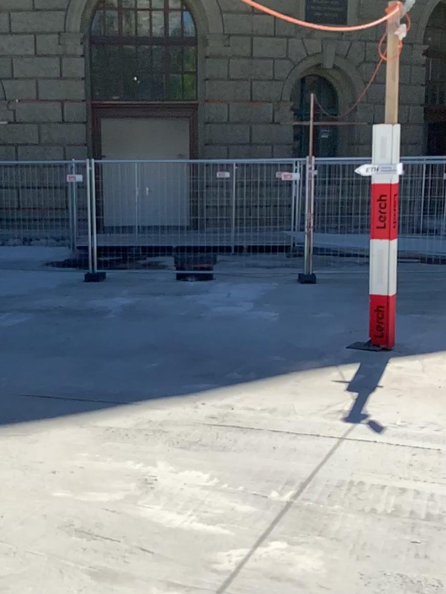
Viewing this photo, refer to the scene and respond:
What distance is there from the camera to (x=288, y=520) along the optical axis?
353cm

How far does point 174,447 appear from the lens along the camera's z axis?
4458 mm

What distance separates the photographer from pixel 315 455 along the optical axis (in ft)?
14.2

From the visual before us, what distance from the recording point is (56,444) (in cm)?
445

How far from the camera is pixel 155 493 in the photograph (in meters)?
3.82

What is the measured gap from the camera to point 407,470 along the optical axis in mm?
4102

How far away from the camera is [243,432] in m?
4.74

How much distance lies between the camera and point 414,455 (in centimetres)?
431
